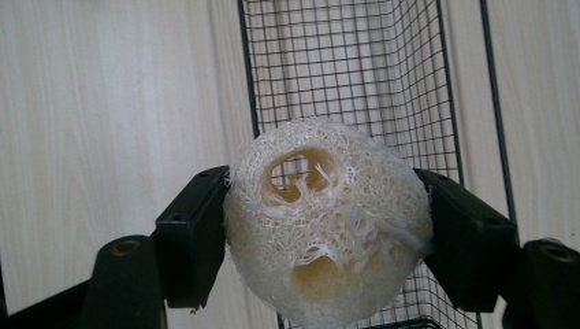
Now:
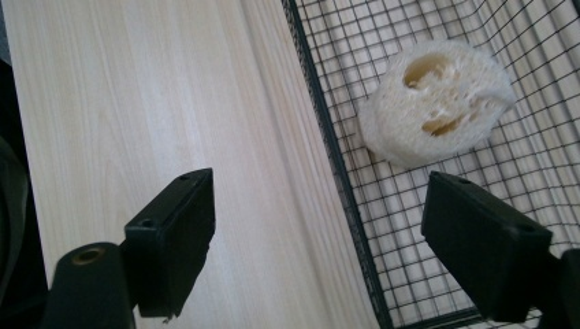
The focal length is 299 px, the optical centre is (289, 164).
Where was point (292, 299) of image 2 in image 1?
[222, 313]
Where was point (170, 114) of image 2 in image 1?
[136, 144]
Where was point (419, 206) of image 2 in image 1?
hidden
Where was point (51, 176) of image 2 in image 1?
[12, 184]
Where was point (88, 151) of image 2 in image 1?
[52, 166]
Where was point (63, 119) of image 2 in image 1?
[29, 132]
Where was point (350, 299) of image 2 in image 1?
[268, 317]
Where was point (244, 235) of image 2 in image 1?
hidden
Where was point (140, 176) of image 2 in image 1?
[102, 196]
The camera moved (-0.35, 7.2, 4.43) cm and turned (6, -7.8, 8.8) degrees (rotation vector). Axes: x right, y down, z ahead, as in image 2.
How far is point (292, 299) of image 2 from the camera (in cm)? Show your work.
Same point in image 1: (222, 313)
Lens distortion: small
Corrected for the turn = (222, 313) rotated by (-6, 7.8, -8.8) degrees = (288, 357)
Parallax in y = 357 - 299 = 58 px
Pixels from centre = 357 - 164 = 193 px
Depth = (focal length · move down - pixels from centre · move ahead) / parallax = (299 · 7.2 - 193 · 4.43) / 58 = (2152.8 - 854.99) / 58 = 1297.81 / 58 = 22.4 cm
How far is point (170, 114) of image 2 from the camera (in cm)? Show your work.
Same point in image 1: (136, 144)
Lens distortion: small
Corrected for the turn = (136, 144) rotated by (-6, 7.8, -8.8) degrees = (185, 195)
Parallax in y = 195 - 114 = 81 px
Pixels from centre = 195 - 164 = 31 px
Depth = (focal length · move down - pixels from centre · move ahead) / parallax = (299 · 7.2 - 31 · 4.43) / 81 = (2152.8 - 137.33) / 81 = 2015.47 / 81 = 24.9 cm
